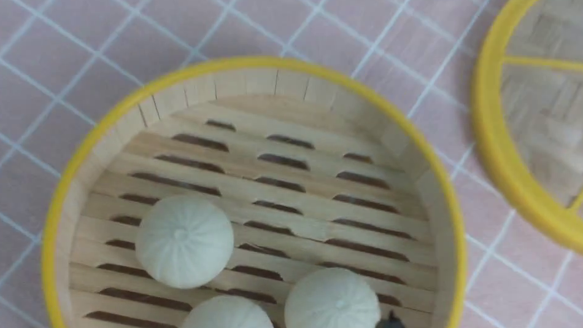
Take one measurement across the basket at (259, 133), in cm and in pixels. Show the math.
Actual span: about 21.8 cm
Edges: (43, 251), (463, 244)
Span in the image = sqrt((463 - 43)^2 + (251 - 244)^2) = 420 px
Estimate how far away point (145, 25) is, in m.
0.376
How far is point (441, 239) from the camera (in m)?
0.312
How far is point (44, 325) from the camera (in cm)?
33.0
